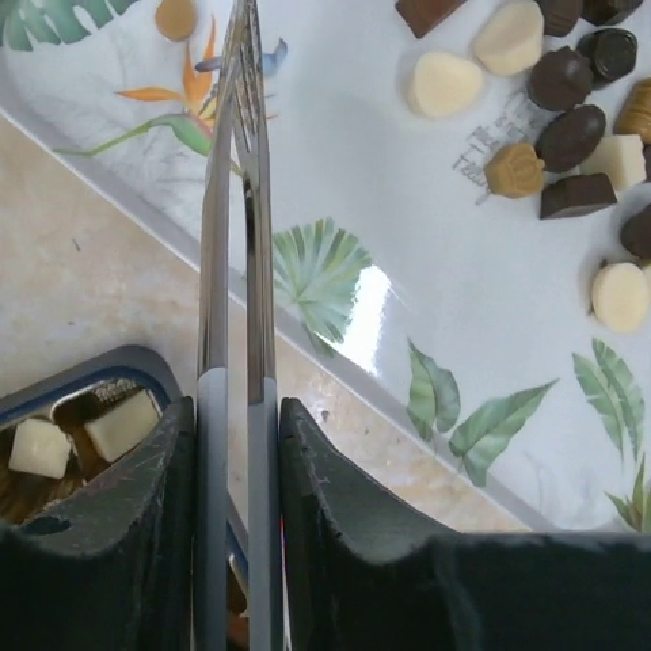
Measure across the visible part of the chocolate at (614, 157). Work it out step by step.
Physical span ≈ 2.8 cm
Opposite edges: (599, 145), (643, 181)
Span in the image = √((643 - 599)² + (181 - 145)²) = 57 px
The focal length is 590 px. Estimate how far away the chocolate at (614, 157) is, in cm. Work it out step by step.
Depth = focal length · physical span / span in the image = 590 · 2.8 / 57 = 29.0 cm
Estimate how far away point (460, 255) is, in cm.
30.8
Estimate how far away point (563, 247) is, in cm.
31.3
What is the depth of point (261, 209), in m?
0.159
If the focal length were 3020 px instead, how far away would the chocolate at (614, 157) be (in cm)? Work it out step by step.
Depth = focal length · physical span / span in the image = 3020 · 2.8 / 57 = 148.4 cm
